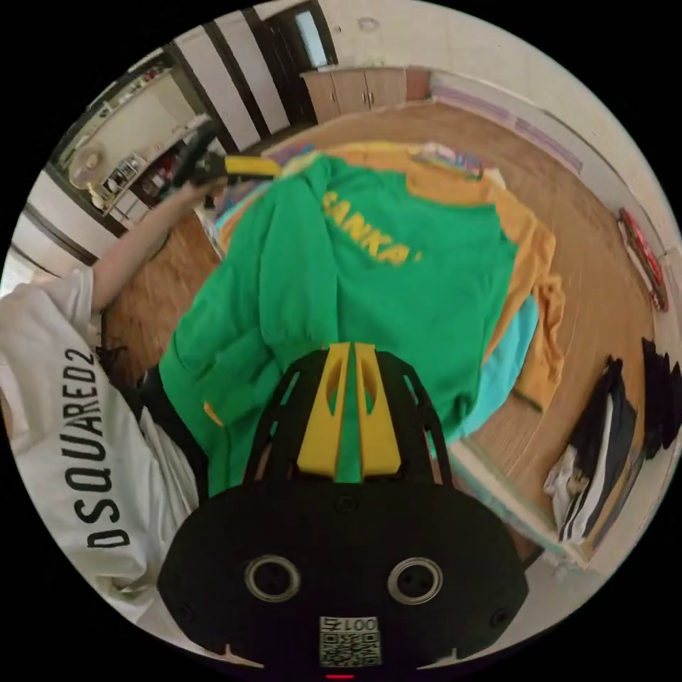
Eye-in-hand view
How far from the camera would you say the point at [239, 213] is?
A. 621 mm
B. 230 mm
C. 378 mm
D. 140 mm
C. 378 mm
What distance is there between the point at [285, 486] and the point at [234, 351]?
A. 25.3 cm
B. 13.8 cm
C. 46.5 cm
A. 25.3 cm
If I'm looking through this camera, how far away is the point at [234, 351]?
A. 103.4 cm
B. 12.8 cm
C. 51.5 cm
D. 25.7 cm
D. 25.7 cm
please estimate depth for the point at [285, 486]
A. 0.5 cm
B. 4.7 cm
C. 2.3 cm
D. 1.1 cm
B. 4.7 cm
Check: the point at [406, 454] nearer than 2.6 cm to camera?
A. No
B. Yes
A. No
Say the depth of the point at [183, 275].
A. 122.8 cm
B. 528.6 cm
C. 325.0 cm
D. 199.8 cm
A. 122.8 cm
